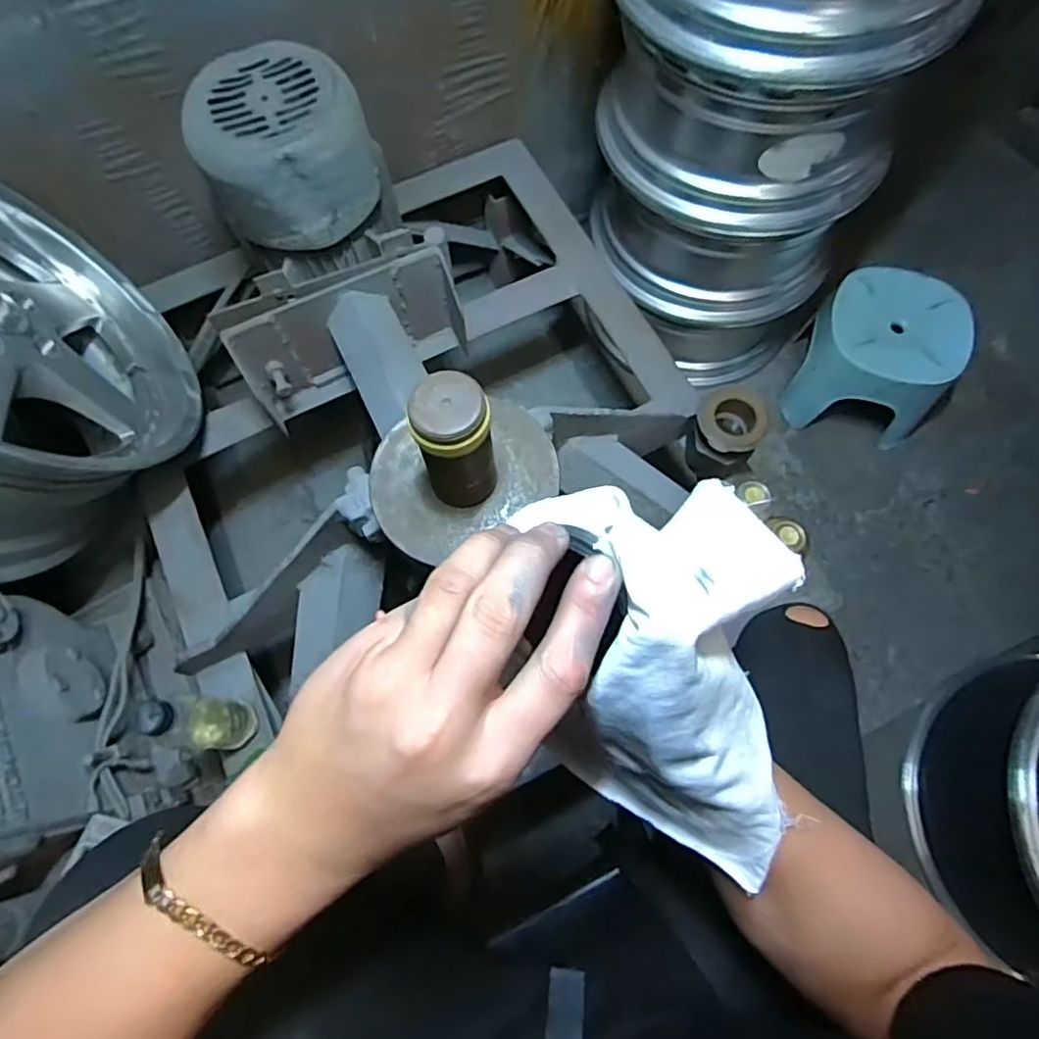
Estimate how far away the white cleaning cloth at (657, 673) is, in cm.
27.8
